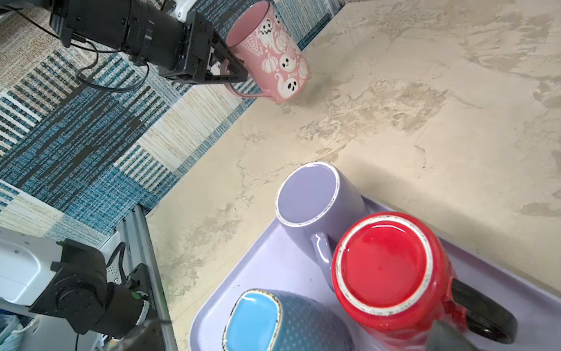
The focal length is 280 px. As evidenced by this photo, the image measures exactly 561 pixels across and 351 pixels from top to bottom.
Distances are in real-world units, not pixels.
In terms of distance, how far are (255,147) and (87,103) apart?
1.178 ft

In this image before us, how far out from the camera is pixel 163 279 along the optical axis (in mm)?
471

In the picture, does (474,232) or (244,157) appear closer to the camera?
(474,232)

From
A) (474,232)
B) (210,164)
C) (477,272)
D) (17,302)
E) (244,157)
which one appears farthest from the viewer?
(210,164)

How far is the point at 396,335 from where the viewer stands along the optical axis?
0.175 metres

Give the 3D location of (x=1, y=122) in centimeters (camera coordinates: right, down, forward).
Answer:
(-51.2, -9.1, 54.0)

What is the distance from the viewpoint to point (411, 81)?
1.351 ft

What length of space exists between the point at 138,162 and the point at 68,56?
232 mm

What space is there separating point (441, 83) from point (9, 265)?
563 millimetres

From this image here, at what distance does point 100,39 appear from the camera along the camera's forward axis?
0.297 metres

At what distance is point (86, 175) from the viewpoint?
0.634 m

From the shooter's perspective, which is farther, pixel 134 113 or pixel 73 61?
pixel 134 113

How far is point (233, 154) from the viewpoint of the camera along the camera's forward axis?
58.3 centimetres

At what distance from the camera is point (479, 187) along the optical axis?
0.880ft

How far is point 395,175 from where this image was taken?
33.3 centimetres

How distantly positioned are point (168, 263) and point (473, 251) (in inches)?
17.81

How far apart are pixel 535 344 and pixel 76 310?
18.39 inches

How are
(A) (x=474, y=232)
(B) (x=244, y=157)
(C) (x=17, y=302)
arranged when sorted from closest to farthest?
1. (A) (x=474, y=232)
2. (C) (x=17, y=302)
3. (B) (x=244, y=157)

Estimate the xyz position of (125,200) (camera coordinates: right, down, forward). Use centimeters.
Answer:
(-37.4, 5.7, 69.1)

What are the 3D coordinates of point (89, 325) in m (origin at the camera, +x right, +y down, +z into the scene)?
(-0.247, 0.183, 0.370)

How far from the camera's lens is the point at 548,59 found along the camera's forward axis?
1.004 ft

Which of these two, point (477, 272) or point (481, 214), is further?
point (481, 214)

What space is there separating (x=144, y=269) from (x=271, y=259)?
0.928ft
